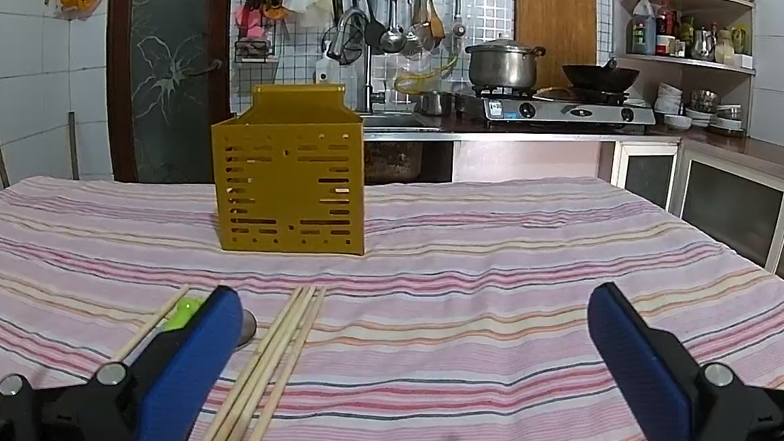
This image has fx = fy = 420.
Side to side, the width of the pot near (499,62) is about six inches.
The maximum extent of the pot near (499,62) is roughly nine inches.
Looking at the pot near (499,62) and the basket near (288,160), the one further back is the pot.
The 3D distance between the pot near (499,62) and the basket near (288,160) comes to forty-four inches.
